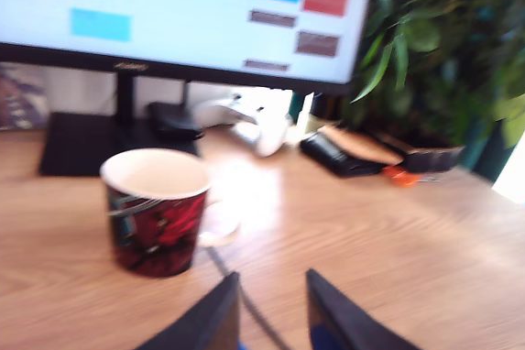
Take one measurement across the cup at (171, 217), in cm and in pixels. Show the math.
Real size ≈ 10.3 cm
Endpoints: (159, 148), (181, 272)
Size in pixels = sqrt((181 - 159)^2 + (272 - 148)^2) = 126 px
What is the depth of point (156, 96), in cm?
61.2
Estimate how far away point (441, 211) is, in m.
0.53
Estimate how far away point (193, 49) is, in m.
0.45
